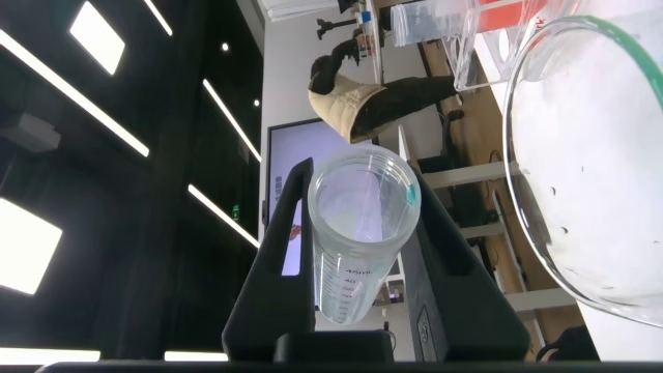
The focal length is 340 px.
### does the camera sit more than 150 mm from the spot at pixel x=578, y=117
yes

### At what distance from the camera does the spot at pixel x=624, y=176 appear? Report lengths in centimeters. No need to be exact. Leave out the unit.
21

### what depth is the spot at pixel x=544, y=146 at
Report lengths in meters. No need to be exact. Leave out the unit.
0.30

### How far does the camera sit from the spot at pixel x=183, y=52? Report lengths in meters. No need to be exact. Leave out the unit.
4.75

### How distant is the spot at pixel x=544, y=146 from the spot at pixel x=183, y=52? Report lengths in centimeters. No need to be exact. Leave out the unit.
531

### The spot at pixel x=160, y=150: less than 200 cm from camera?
no

